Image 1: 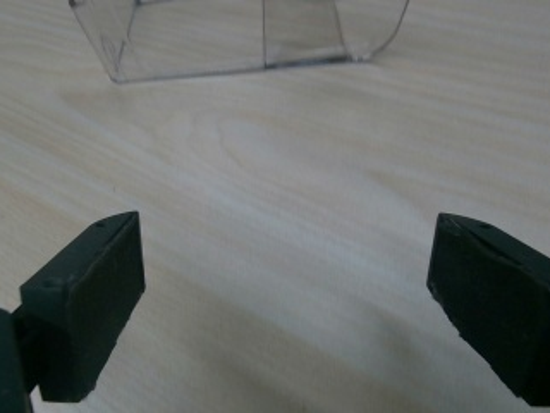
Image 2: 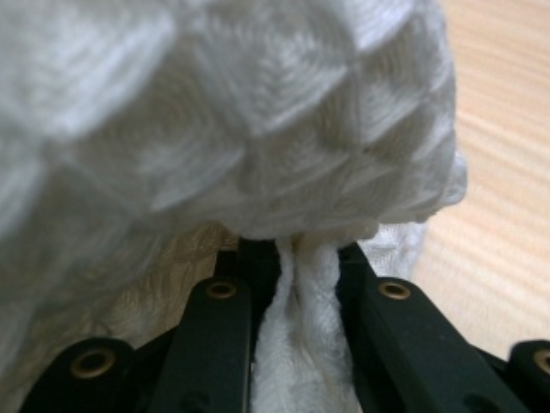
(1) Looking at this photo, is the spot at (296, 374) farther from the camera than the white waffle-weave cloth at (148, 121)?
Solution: yes
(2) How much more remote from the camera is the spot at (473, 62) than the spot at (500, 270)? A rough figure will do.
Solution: around 5 cm
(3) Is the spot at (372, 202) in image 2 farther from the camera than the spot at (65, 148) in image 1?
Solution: no
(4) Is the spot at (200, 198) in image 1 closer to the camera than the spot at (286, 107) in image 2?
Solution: no
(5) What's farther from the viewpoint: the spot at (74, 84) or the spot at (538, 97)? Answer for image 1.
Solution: the spot at (74, 84)
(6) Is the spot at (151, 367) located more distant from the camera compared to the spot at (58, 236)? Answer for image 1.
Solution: no
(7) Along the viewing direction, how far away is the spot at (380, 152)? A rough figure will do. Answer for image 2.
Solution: around 6 cm
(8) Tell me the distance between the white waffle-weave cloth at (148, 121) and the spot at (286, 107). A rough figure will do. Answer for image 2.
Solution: around 2 cm
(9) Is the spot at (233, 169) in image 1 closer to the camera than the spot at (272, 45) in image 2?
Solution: no
